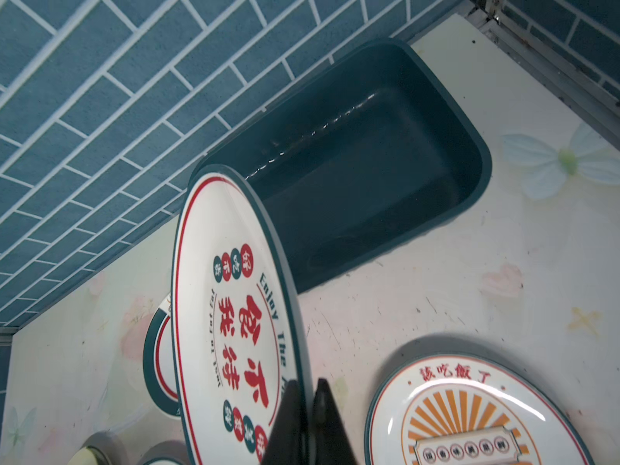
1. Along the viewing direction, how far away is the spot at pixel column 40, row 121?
32.8 cm.
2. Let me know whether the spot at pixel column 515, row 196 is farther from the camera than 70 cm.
No.
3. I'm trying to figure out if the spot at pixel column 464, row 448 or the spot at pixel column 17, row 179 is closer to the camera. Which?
The spot at pixel column 464, row 448.
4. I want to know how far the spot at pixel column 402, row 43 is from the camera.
33.6 cm.
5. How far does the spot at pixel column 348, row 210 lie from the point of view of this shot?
36.3 cm.
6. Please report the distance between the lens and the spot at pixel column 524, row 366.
25.3 cm.
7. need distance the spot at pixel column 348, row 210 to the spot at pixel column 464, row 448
26.8 cm.
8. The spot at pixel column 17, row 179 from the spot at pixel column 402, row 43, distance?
55.9 cm.
